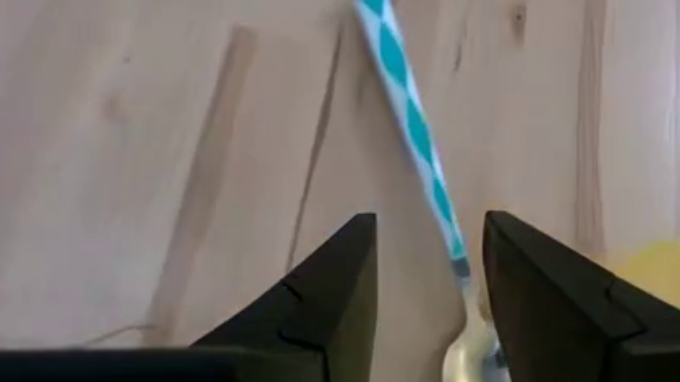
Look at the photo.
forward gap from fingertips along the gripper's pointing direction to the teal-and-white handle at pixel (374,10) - 14.1 centimeters.
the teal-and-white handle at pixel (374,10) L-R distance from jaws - Left by 1.9 centimeters.
